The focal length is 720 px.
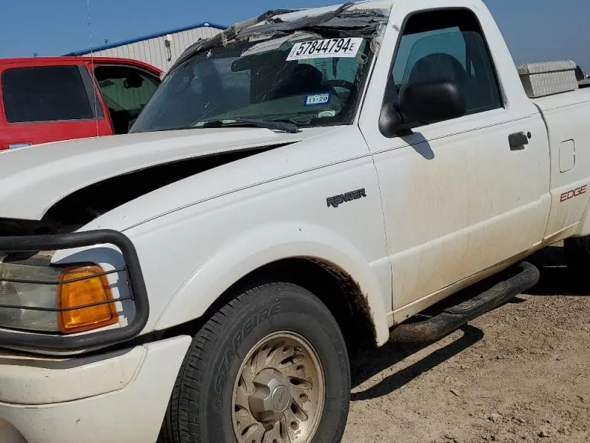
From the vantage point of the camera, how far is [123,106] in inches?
288

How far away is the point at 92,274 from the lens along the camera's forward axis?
2159 mm

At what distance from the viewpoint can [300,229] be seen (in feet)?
8.94

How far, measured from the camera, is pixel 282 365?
2784mm

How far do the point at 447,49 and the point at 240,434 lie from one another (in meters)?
2.48

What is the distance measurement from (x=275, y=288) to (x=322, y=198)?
0.42 metres

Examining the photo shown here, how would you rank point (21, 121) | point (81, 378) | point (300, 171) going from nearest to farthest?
1. point (81, 378)
2. point (300, 171)
3. point (21, 121)

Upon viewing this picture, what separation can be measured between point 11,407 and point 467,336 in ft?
10.3

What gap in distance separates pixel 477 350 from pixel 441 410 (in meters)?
0.89

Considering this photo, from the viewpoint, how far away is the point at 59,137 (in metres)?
6.22

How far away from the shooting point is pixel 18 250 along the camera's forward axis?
2140 millimetres

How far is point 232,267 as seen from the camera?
2.44m

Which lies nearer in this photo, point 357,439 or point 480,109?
point 357,439

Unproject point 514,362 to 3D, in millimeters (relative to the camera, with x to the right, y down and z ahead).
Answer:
(1237, 798, 4111)

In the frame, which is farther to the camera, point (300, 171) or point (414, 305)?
point (414, 305)

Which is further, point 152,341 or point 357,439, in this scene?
point 357,439

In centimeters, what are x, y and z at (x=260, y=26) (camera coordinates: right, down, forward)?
(-20, -110, 407)

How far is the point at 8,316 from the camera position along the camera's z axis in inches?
87.6

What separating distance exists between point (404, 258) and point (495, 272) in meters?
1.08

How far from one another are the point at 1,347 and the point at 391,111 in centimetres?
199

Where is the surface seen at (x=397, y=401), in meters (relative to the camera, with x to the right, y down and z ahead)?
(0.53, 0.93, 3.68)

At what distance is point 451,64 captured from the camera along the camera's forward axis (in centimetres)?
404

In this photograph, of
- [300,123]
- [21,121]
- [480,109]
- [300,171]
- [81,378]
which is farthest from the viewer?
[21,121]
